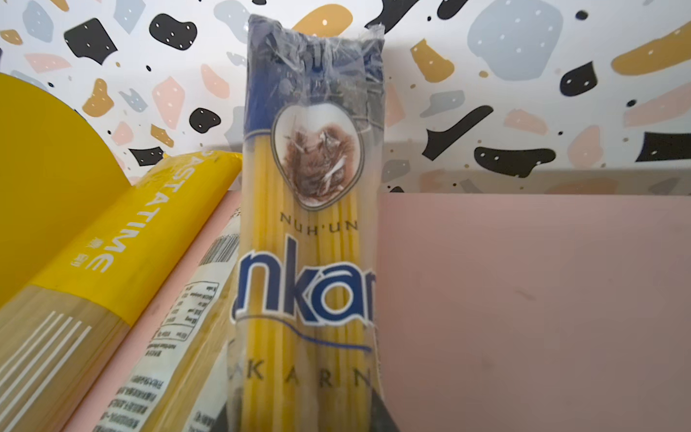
Need the closer of the spot at pixel [190, 179] and the spot at pixel [684, 220] to the camera.

the spot at pixel [684, 220]

Can you tell if the spot at pixel [485, 137] is more than 70 cm away from the camera?

nope

the depth at the spot at pixel [138, 278]?

17.4 cm

Find the real distance, not the image one, between the spot at pixel [198, 392] and the spot at pixel [684, 220].

24.2 cm

Work out how far the spot at pixel [478, 322] is from the camera's viewpoint.

15.9 cm

the spot at pixel [198, 392] or the spot at pixel [67, 183] nearer to camera

the spot at pixel [198, 392]

Length of the straight line joining the spot at pixel [190, 179] and the spot at pixel [138, 278]?

8.1 cm

